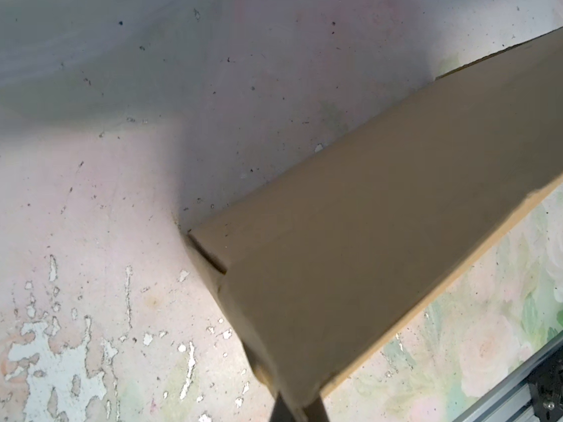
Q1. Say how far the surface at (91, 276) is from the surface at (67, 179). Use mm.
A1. Roughly 64 millimetres in a straight line.

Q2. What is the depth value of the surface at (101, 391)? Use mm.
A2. Roughly 244 millimetres from the viewpoint.

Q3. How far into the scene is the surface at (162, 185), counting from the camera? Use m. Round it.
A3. Roughly 0.25 metres from the viewpoint.

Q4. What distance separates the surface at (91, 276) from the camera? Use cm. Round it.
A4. Somewhere near 24 centimetres.

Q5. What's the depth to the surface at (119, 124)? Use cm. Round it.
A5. It's 24 centimetres away.

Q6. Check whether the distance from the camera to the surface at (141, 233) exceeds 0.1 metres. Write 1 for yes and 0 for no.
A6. 1

